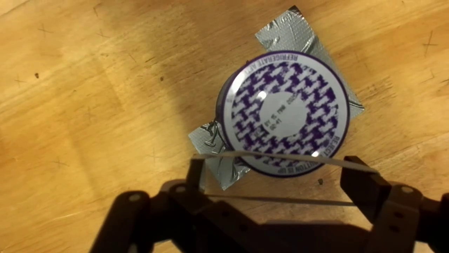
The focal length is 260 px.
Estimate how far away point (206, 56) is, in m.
0.270
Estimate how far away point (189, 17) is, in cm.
26.9
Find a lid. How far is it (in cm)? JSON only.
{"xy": [284, 113], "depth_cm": 13.6}
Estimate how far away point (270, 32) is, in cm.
26.2
